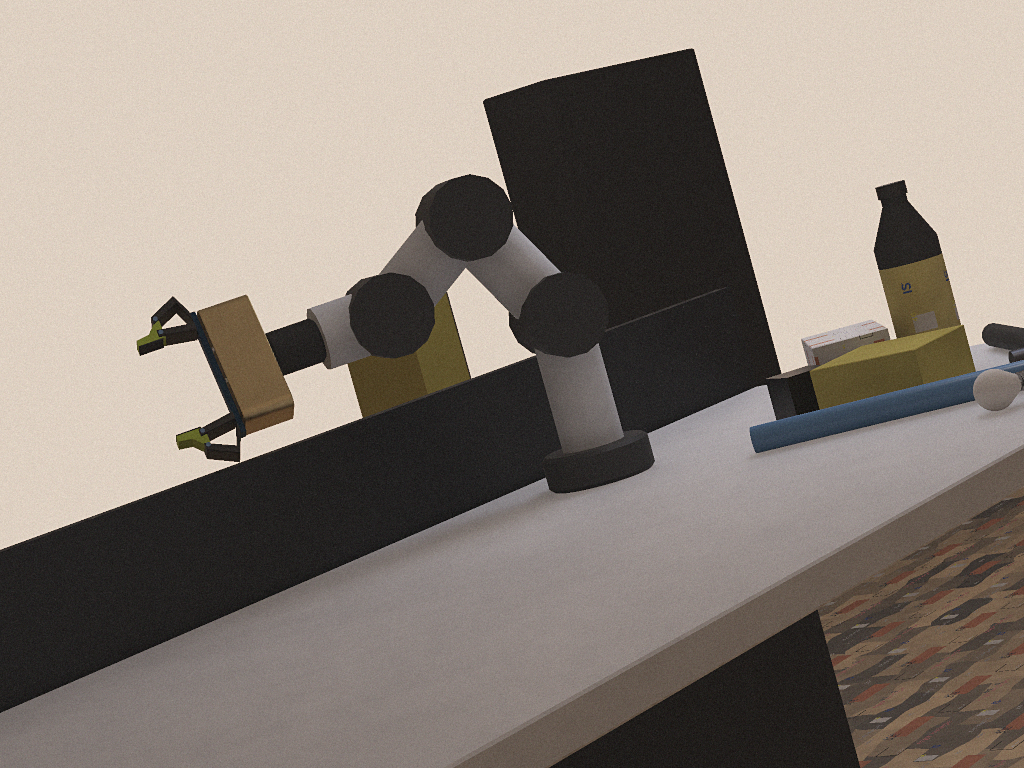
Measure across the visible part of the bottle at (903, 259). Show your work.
Actual span ~ 6.2 cm
Edges: (878, 266), (940, 250)
Span in pixels = sqrt((940 - 878)**2 + (266 - 250)**2) = 64 px
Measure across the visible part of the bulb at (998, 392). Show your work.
Actual span ~ 3.5 cm
Edges: (998, 369), (998, 410)
Span in pixels = 410 - 369 = 41 px
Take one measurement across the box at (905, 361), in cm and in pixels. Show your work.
Actual span ~ 15.7 cm
Edges: (813, 384), (968, 346)
Span in pixels = sqrt((968 - 813)**2 + (384 - 346)**2) = 160 px
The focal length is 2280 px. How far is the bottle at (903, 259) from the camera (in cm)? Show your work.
Distance from the camera = focal length * actual span / span in pixels = 2280 * 6.2 / 64 = 220.9 cm
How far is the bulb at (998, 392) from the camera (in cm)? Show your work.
Distance from the camera = focal length * actual span / span in pixels = 2280 * 3.5 / 41 = 194.6 cm
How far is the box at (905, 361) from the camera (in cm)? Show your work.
Distance from the camera = focal length * actual span / span in pixels = 2280 * 15.7 / 160 = 223.7 cm
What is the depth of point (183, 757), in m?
1.439
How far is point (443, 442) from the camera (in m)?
2.256
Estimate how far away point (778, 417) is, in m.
2.241
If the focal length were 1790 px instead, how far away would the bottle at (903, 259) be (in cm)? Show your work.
Distance from the camera = focal length * actual span / span in pixels = 1790 * 6.2 / 64 = 173.4 cm
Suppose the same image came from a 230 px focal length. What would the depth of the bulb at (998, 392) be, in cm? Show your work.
Distance from the camera = focal length * actual span / span in pixels = 230 * 3.5 / 41 = 19.6 cm
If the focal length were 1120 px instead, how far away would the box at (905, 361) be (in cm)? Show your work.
Distance from the camera = focal length * actual span / span in pixels = 1120 * 15.7 / 160 = 109.9 cm
